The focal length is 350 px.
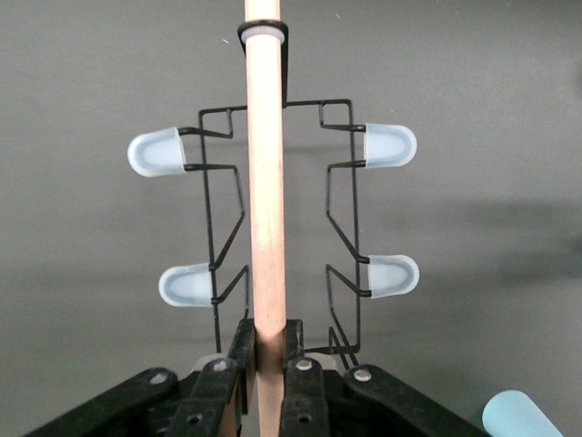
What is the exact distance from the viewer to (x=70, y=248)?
0.421m

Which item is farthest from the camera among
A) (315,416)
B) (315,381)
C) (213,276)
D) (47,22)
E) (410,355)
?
(410,355)

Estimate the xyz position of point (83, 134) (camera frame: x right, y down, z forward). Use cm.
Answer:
(-24.3, -10.2, 40.4)

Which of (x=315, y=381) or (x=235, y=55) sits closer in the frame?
(x=315, y=381)

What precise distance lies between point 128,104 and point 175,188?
10.8 cm

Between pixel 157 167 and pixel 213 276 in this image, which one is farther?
pixel 213 276

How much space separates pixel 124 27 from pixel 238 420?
42.9cm

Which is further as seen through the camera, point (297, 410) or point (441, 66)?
point (441, 66)

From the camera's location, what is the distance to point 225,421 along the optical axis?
9.3cm

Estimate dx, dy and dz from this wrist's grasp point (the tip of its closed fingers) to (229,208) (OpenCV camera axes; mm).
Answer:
(-67, -79, 264)

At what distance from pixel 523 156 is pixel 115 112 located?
0.500m

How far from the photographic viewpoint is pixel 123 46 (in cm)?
39.4

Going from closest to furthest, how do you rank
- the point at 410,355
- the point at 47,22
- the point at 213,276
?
the point at 213,276 < the point at 47,22 < the point at 410,355

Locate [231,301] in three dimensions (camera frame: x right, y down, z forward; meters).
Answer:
(-0.079, 0.100, 0.444)

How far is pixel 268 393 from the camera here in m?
0.152

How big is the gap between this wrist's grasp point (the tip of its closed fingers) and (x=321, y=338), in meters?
0.309

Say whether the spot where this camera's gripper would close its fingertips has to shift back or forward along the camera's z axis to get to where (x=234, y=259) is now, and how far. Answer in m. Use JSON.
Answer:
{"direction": "forward", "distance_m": 0.273}

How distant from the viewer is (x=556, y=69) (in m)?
0.431

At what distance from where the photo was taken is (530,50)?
0.425m

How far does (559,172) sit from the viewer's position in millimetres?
449

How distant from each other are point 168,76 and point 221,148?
0.100m

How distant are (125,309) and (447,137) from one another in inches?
17.84

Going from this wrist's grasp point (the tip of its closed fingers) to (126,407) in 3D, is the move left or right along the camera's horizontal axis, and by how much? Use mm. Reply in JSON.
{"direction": "left", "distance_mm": 36}

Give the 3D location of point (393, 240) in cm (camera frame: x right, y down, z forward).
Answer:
(12.6, 2.3, 44.7)

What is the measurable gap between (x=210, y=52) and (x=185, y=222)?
200 mm

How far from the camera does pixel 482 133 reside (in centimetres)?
43.6

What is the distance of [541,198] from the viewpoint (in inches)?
17.82
